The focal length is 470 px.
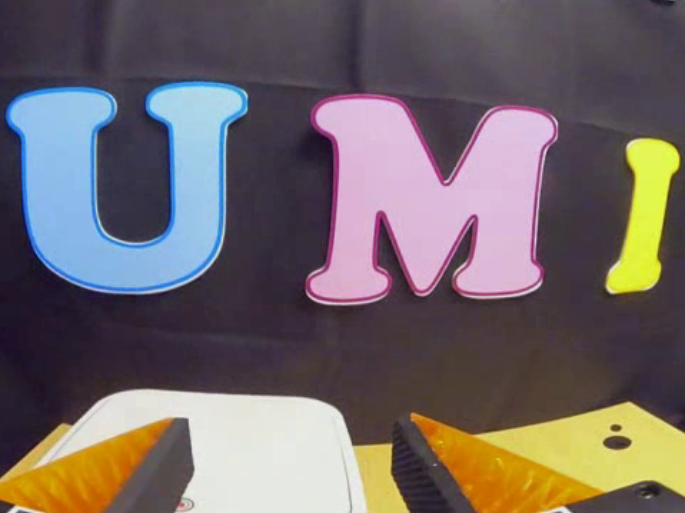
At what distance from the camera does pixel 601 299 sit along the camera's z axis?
695 millimetres

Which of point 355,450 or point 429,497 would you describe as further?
point 355,450

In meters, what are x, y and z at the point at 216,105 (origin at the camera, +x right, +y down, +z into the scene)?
(-0.157, -0.216, 0.529)

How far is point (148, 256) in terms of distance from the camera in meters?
0.567

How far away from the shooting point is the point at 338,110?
1.828ft

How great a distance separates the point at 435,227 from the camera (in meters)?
0.615

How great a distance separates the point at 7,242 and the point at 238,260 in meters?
0.350

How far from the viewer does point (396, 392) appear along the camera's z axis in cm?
69.6

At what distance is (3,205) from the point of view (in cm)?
51.6

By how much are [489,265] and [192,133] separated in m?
0.460

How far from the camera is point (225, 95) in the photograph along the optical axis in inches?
20.81

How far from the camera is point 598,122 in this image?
2.000ft

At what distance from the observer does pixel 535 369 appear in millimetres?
719

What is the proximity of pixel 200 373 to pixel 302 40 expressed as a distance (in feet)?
1.830

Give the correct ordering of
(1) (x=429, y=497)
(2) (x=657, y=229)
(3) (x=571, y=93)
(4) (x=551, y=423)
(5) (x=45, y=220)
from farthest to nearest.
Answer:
(4) (x=551, y=423)
(2) (x=657, y=229)
(3) (x=571, y=93)
(5) (x=45, y=220)
(1) (x=429, y=497)

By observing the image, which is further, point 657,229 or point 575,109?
point 657,229

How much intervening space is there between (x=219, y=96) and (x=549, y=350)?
0.682 meters

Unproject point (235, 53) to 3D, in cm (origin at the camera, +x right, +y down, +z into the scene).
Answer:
(-13.5, -29.6, 52.2)

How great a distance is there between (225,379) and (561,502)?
630mm

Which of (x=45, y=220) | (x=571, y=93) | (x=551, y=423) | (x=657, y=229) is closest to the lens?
(x=45, y=220)

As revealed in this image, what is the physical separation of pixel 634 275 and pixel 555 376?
0.244 metres

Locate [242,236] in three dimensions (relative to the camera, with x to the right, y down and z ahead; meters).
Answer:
(-0.131, -0.029, 0.588)
